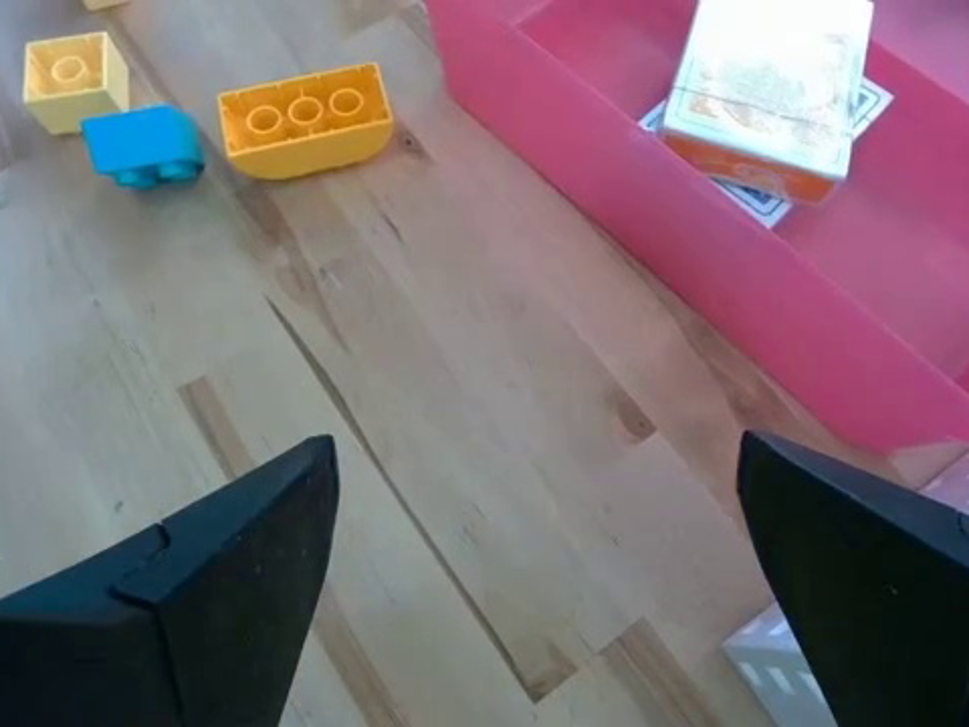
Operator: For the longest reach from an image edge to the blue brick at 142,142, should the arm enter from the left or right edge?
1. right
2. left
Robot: 1. right
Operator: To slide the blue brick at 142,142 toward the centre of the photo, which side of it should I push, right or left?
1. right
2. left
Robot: 2. left
